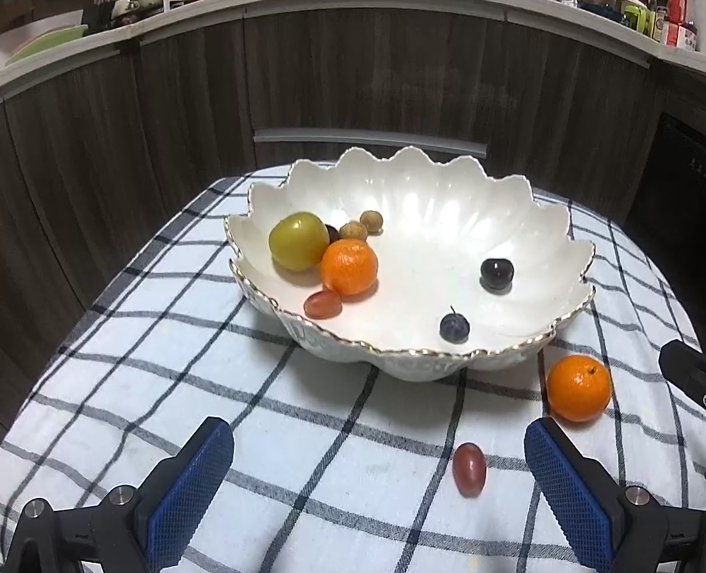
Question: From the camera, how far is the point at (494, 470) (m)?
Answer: Roughly 0.175 meters from the viewpoint.

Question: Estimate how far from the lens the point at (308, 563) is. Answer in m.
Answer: Maybe 0.138 meters.

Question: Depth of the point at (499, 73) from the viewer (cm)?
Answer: 64.0 centimeters or so.

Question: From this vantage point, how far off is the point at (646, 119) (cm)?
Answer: About 57.2 centimeters.

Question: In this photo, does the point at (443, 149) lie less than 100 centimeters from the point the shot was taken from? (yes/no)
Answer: Yes.

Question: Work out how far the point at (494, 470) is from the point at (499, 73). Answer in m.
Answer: Best guess: 0.775 meters.

